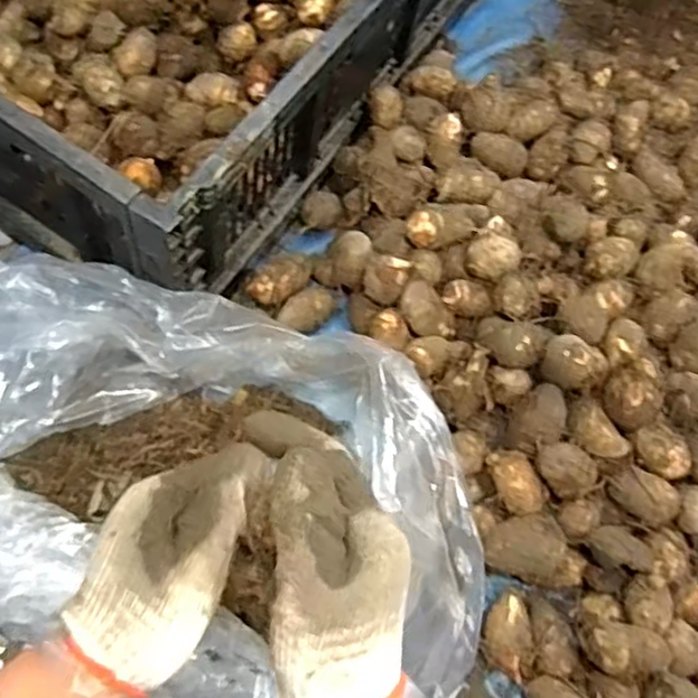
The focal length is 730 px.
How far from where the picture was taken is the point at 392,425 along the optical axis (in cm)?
49.1

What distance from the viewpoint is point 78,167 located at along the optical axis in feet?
1.56

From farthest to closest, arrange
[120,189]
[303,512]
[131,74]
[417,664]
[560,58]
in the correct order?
[560,58] → [131,74] → [417,664] → [120,189] → [303,512]

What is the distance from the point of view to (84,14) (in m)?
0.65

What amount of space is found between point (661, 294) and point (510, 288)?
0.13 metres

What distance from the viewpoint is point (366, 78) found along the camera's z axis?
2.344 ft

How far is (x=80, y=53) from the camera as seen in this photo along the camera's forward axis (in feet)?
2.17

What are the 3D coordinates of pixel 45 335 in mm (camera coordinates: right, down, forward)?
(-238, -13, 578)

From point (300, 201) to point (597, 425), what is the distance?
351 millimetres

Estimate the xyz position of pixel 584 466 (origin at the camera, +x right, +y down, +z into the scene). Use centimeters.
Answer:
(18.1, 8.8, 56.7)

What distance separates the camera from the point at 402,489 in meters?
0.48

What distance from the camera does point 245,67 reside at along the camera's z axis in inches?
27.84

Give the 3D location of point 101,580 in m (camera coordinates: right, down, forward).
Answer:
(-0.112, 0.103, 0.343)

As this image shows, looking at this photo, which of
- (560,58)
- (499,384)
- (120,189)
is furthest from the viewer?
(560,58)

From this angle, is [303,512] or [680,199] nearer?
[303,512]

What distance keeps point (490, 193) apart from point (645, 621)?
379mm

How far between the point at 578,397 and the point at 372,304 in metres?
0.20

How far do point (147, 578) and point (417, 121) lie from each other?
1.783ft

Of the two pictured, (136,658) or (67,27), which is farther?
(67,27)

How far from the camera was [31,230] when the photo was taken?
68.3 centimetres

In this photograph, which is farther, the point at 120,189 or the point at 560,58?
the point at 560,58

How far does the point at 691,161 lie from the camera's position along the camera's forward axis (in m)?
0.71

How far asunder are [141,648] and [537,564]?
0.32m
